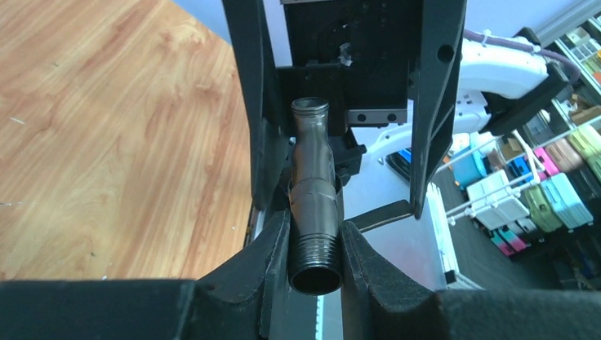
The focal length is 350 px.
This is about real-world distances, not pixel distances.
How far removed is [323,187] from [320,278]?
0.122 feet

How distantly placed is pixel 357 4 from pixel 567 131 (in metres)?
4.380

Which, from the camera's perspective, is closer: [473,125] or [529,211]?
[473,125]

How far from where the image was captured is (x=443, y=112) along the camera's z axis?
7.38 inches

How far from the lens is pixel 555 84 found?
1.334 feet

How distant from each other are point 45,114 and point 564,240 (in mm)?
4475

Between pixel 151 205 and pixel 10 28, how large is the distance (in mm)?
242

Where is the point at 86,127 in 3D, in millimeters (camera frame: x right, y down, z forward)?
(-234, -46, 396)

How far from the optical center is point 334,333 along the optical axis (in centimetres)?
48.1

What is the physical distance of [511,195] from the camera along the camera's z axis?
334.7 centimetres

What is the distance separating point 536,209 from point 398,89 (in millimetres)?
4045

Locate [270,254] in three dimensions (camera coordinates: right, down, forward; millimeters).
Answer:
(-8, 24, 98)

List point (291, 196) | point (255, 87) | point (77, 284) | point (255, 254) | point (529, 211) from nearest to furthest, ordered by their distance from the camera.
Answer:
point (77, 284) → point (255, 254) → point (291, 196) → point (255, 87) → point (529, 211)

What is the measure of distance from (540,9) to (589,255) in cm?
409.8

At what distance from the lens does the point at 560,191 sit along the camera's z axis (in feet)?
11.023

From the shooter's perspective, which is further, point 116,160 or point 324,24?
point 116,160

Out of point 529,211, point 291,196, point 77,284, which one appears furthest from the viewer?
point 529,211

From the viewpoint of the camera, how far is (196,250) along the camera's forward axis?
409 mm

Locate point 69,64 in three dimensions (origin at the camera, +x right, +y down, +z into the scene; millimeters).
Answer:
(-267, -122, 422)

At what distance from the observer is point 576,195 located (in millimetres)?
3278

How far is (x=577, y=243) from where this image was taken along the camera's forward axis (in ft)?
11.837

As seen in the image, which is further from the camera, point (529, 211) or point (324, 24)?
point (529, 211)

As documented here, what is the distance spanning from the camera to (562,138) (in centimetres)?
357.8
